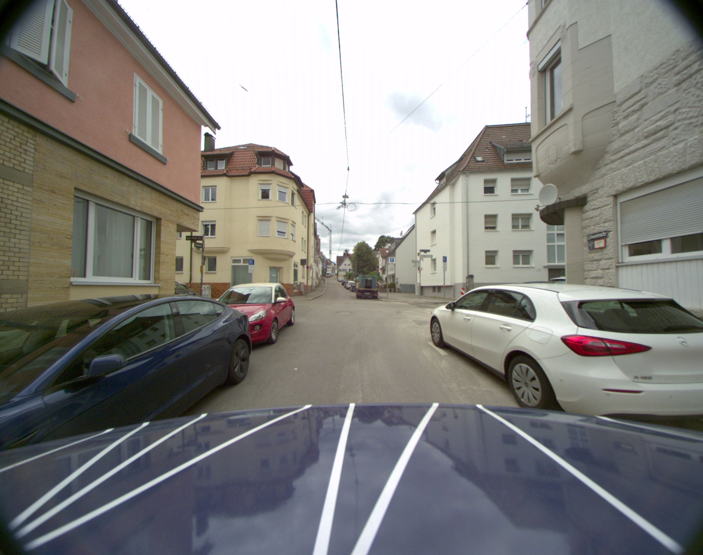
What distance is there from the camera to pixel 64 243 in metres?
4.89

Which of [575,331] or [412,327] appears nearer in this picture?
[575,331]

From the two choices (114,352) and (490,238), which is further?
(490,238)

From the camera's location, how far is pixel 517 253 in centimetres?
1862

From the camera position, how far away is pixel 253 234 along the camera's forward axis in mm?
20398

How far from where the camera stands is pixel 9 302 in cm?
411

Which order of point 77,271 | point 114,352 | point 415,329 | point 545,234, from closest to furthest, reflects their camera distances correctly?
point 114,352
point 77,271
point 415,329
point 545,234

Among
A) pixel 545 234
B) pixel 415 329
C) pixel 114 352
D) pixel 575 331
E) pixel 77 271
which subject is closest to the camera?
pixel 575 331

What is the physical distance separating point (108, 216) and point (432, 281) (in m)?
23.1

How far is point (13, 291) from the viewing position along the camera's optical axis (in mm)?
4159

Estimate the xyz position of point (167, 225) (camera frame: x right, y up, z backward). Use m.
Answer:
(-5.68, 1.68, -7.56)

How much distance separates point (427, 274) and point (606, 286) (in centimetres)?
2020

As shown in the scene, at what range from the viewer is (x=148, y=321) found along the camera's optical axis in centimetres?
249

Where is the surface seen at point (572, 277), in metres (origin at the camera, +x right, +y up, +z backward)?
(5.54, 0.07, -6.23)

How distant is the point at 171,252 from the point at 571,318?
31.4ft

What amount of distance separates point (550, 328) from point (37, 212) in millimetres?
8219

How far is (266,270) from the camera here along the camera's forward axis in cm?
2090

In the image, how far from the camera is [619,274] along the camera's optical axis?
532 cm

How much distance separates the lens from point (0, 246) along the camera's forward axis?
4.01 meters

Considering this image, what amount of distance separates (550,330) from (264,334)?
5069mm

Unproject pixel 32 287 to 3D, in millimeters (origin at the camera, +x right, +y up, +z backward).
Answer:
(-5715, -121, -4403)

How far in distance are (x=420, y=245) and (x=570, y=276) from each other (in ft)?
71.6

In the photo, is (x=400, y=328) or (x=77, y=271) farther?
(x=400, y=328)
